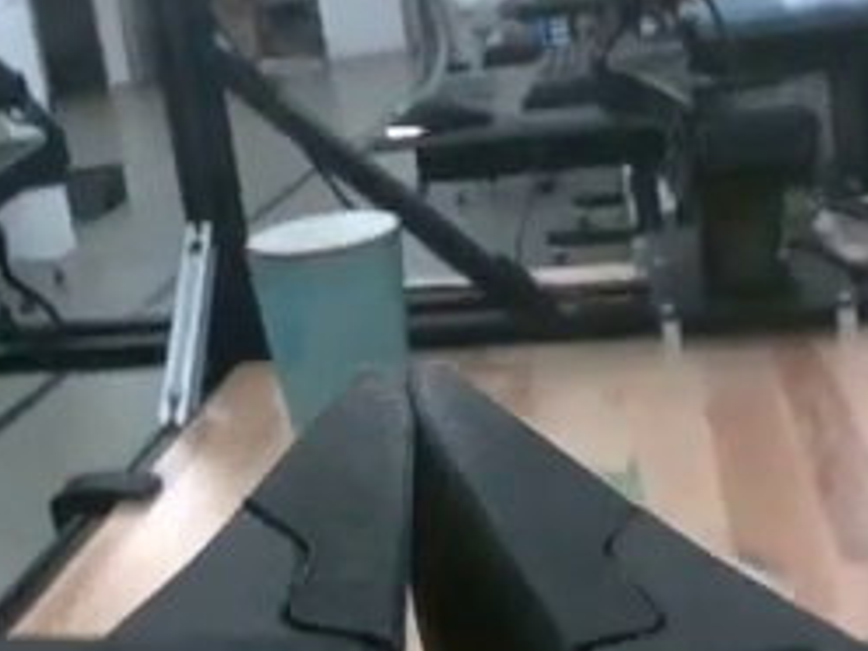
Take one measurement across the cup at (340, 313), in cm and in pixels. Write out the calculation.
Real size ≈ 8.6 cm
Endpoints: (266, 332), (405, 297)
Apparent size = √((405 - 266)² + (332 - 297)²) = 143 px
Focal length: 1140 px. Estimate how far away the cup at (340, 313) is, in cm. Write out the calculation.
Depth = focal length · real size / apparent size = 1140 · 8.6 / 143 = 68.6 cm
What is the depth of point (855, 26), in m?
1.23
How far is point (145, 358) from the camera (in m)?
0.87
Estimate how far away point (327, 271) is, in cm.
66.4
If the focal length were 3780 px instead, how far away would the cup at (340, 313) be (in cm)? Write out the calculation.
Depth = focal length · real size / apparent size = 3780 · 8.6 / 143 = 227.3 cm
